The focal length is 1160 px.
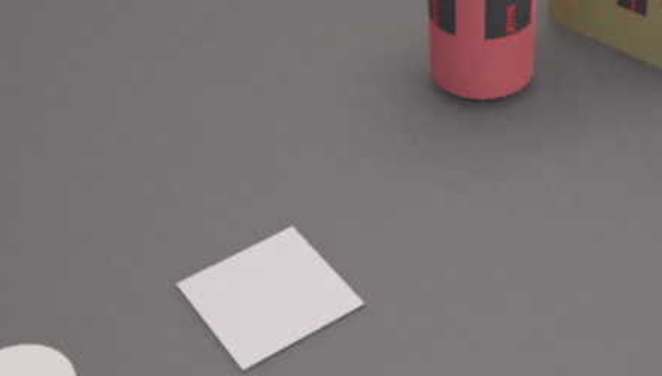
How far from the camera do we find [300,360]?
46.7 cm

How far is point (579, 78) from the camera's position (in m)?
0.589

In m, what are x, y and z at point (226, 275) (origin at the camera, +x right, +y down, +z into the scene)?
(-0.045, 0.037, 0.502)

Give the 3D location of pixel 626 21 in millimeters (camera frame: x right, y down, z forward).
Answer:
(152, -85, 589)

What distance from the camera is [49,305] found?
1.643ft

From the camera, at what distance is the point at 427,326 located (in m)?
0.474

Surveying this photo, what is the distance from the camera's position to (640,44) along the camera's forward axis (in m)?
0.590

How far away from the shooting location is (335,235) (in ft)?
1.700

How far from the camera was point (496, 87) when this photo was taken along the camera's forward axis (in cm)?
57.0

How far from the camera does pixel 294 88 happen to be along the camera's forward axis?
601mm

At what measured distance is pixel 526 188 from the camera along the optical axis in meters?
0.531

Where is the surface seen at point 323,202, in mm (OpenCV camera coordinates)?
(-3, 7, 535)
